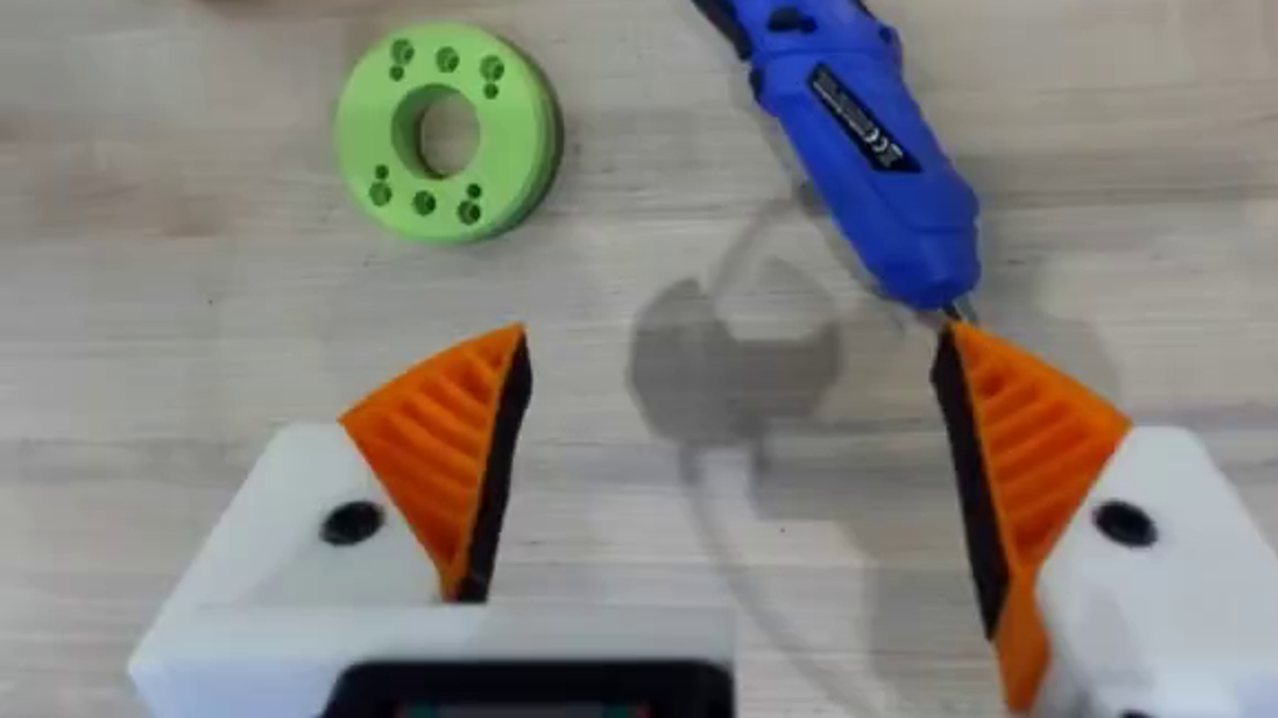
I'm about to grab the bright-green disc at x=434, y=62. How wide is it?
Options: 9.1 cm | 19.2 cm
9.1 cm

